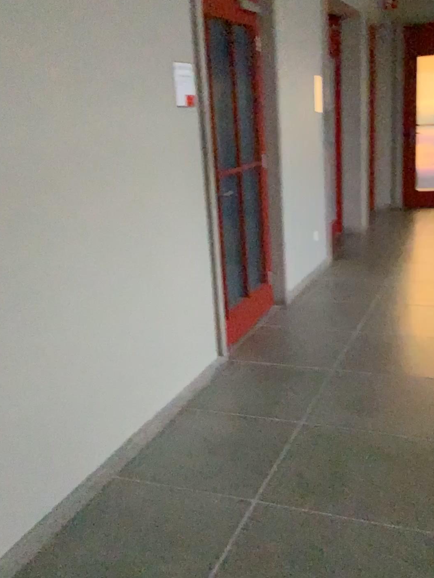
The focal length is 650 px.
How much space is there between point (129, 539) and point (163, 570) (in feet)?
0.72

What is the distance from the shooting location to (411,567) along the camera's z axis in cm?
209

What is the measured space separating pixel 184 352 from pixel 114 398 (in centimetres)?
73

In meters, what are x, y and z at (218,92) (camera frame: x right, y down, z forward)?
(0.01, -1.21, 4.00)

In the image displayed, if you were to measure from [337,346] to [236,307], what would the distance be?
728mm

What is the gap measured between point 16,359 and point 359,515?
1.35m

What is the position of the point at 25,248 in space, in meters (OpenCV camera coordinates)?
(-0.66, -0.14, 2.26)

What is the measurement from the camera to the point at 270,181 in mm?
4751

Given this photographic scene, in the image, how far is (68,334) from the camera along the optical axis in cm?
252

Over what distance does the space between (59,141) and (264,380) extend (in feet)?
5.99

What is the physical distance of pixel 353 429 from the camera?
3009 millimetres

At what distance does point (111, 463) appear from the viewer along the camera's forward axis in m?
2.82

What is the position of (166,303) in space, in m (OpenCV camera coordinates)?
(-0.26, 0.08, 3.28)

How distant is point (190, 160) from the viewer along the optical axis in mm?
3473

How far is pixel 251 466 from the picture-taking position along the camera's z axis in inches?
109

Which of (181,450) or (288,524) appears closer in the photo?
(288,524)

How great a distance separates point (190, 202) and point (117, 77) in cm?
90

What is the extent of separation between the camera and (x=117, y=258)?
111 inches

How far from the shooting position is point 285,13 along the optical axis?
4.88 m
